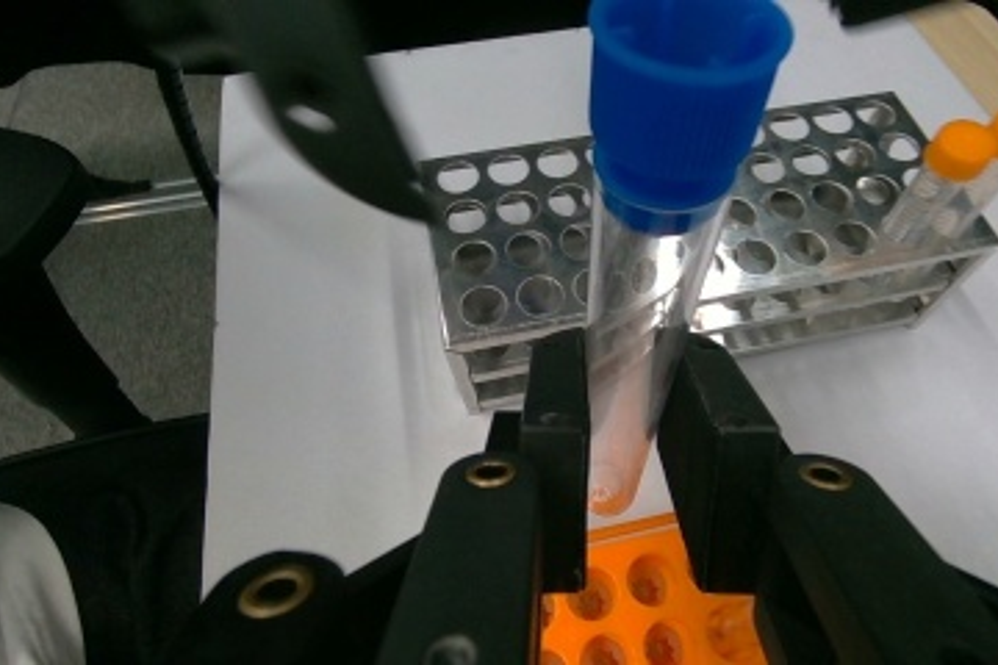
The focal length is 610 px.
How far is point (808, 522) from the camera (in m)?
0.060
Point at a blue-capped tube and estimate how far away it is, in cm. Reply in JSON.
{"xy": [694, 117], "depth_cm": 4.5}
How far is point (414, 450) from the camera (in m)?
0.290
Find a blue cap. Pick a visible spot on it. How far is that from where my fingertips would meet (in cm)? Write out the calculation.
Where the fingertips would meet: pixel (610, 367), depth ≈ 11.2 cm
Blue cap: pixel (711, 34), depth ≈ 4.7 cm
Forward = object depth - fingertip depth = 4.7 - 11.2 = -6.5 cm
Right of the fingertips ≈ 0.3 cm
Down from the fingertips ≈ -3.0 cm
Straight-line distance = sqrt(forward^2 + right^2 + down^2) = sqrt((-6.5)^2 + 0.3^2 + (-3.0)^2) = 7.2 cm
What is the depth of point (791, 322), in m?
0.306
